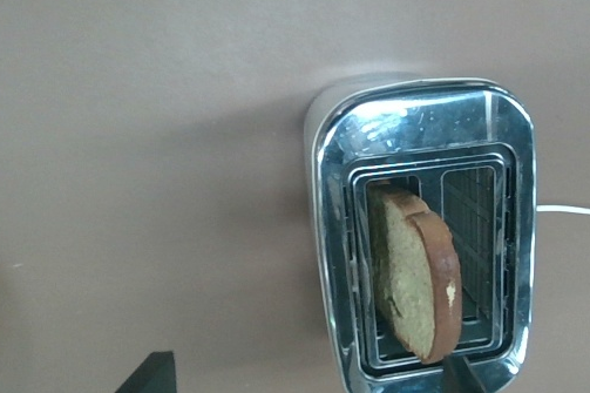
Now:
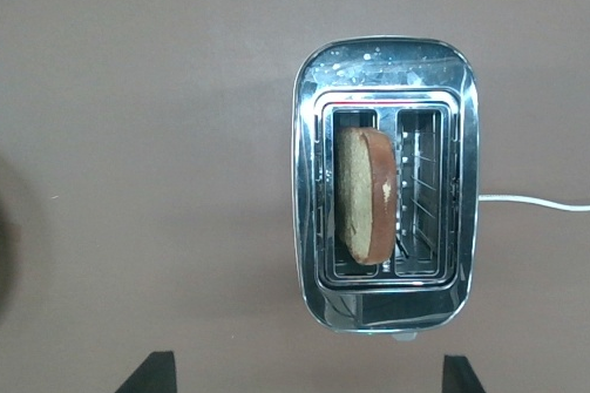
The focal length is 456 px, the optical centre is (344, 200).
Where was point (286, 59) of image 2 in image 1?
[276, 77]
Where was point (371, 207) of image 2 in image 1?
[433, 311]
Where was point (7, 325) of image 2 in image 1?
out of view
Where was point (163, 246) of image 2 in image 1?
[156, 303]
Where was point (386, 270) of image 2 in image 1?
hidden
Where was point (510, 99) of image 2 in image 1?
[534, 101]
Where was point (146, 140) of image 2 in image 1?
[117, 188]
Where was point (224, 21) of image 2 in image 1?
[194, 38]
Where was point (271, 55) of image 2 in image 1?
[257, 75]
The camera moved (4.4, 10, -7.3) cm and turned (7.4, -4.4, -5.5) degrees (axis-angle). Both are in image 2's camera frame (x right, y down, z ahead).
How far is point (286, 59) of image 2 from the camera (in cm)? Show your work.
In image 1: (276, 77)
Lens distortion: small
Corrected for the turn = (276, 77) rotated by (-7.4, 4.4, 5.5) degrees = (322, 135)
Shift in y = 135 - 59 = 76 px
Pixels from centre = 135 - 200 = -65 px
Depth = (focal length * move down - pixels from centre * move ahead) / shift = (456 * 10 - (-65) * (-7.3)) / 76 = (4560 - 474.5) / 76 = 4085.5 / 76 = 53.8 cm
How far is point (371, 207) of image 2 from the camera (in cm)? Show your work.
In image 1: (433, 311)
Lens distortion: small
Corrected for the turn = (433, 311) rotated by (-7.4, 4.4, 5.5) degrees = (460, 389)
Shift in y = 389 - 207 = 182 px
Pixels from centre = 389 - 200 = 189 px
Depth = (focal length * move down - pixels from centre * move ahead) / shift = (456 * 10 - 189 * (-7.3)) / 182 = (4560 - (-1379.7)) / 182 = 5939.7 / 182 = 32.6 cm
